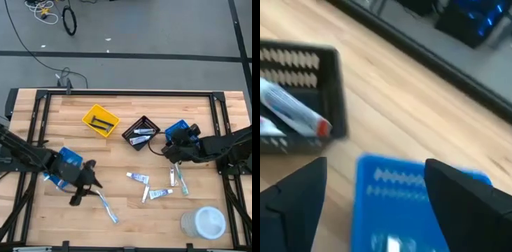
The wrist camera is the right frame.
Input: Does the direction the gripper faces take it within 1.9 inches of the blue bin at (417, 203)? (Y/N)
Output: N
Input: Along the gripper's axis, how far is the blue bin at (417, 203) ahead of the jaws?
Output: 78 millimetres
